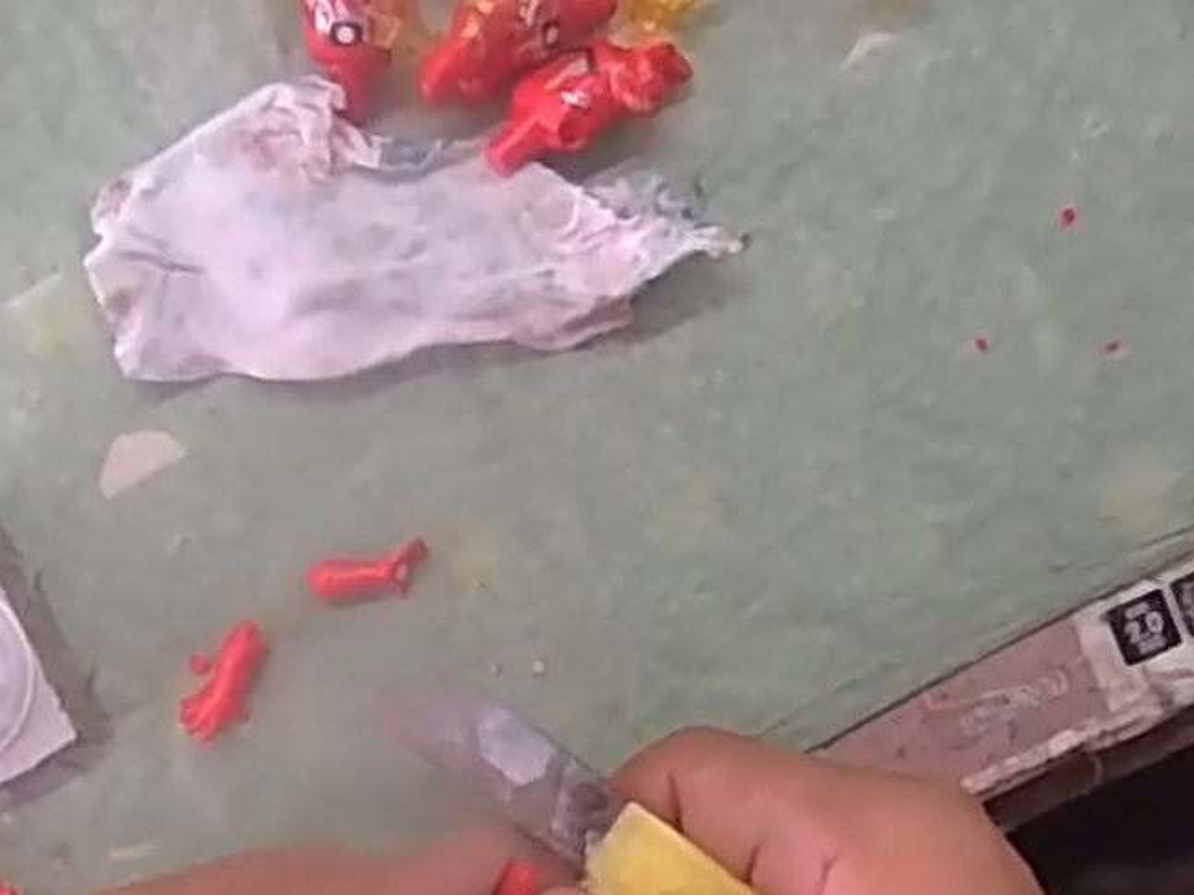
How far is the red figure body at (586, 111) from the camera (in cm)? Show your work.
Opposite edges: (484, 153), (686, 55)
Actual size ~ 4.2 cm
Apparent size = sqrt((686 - 484)**2 + (153 - 55)**2) = 225 px
Focal length ~ 1350 px
Distance = focal length * actual size / apparent size = 1350 * 4.2 / 225 = 25.2 cm
